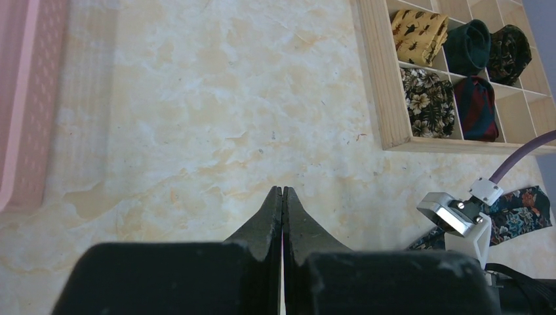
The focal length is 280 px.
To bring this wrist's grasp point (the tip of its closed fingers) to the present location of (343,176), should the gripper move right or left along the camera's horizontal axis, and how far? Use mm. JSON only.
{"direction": "right", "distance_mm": 77}

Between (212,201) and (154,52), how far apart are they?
16.7cm

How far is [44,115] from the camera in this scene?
0.222 meters

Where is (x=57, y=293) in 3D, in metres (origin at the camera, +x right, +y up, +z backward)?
(-0.175, -0.105, -0.218)

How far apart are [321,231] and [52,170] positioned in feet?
0.824

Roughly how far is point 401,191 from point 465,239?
146mm

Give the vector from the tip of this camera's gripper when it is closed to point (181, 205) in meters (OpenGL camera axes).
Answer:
(-0.097, -0.027, -0.122)

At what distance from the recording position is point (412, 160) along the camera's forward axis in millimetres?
423

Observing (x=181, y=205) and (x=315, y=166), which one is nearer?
(x=181, y=205)

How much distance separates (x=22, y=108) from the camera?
0.550 feet

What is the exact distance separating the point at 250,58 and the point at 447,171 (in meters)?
0.354

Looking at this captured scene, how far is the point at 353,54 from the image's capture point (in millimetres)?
423

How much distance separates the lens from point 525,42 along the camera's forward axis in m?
0.507

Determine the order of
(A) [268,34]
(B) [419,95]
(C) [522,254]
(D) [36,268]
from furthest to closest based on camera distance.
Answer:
1. (C) [522,254]
2. (B) [419,95]
3. (A) [268,34]
4. (D) [36,268]

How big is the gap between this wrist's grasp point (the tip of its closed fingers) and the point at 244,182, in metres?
0.160

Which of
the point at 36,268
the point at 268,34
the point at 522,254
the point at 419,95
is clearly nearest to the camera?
the point at 36,268

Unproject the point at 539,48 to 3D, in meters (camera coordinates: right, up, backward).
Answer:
(0.588, 0.250, -0.643)

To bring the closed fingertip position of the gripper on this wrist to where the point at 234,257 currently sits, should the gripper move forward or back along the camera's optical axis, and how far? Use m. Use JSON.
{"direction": "back", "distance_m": 0.115}

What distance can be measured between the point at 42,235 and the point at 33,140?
7.8 cm

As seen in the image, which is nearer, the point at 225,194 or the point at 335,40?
the point at 225,194

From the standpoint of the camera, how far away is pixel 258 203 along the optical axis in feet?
1.002

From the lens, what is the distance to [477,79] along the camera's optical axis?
451 mm

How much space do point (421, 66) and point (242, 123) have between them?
0.899 feet

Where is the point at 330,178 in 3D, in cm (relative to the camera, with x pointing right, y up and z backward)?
(6.0, -2.5, -35.3)

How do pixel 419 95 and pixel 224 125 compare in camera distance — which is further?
pixel 419 95

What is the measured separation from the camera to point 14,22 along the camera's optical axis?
245mm

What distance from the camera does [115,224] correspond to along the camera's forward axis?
24.5 cm
